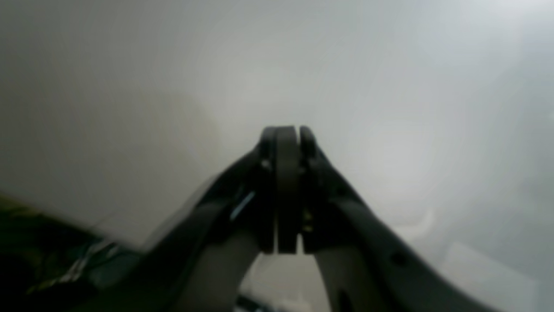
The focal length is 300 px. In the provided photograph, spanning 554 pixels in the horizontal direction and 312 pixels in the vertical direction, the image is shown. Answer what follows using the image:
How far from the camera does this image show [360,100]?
0.169m

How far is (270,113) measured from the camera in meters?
0.168

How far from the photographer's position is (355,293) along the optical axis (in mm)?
67

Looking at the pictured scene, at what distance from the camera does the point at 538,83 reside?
6.64 inches

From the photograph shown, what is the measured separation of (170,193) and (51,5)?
148mm

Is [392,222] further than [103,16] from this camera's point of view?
No

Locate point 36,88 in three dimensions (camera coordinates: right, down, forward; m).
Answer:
(-0.141, -0.040, 0.176)

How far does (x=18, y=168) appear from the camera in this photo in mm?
164

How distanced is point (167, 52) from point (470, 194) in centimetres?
18.9

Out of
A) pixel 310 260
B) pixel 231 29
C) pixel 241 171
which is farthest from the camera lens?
pixel 231 29

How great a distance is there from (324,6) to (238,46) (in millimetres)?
60

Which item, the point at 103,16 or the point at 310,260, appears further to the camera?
the point at 103,16

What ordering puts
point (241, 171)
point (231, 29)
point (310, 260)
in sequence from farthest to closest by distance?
point (231, 29), point (310, 260), point (241, 171)

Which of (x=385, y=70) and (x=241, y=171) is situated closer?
(x=241, y=171)

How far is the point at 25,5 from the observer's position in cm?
19.2

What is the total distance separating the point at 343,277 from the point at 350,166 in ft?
0.299

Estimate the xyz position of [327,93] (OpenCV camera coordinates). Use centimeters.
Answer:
(2.9, -3.6, 17.1)

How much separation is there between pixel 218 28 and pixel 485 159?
0.171 meters

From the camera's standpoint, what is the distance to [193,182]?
160 millimetres

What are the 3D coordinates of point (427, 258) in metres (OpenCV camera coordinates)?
(0.076, 0.052, 0.146)

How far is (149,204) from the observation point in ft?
0.517

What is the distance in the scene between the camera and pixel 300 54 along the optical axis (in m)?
0.177

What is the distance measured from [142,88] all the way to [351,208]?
149 mm
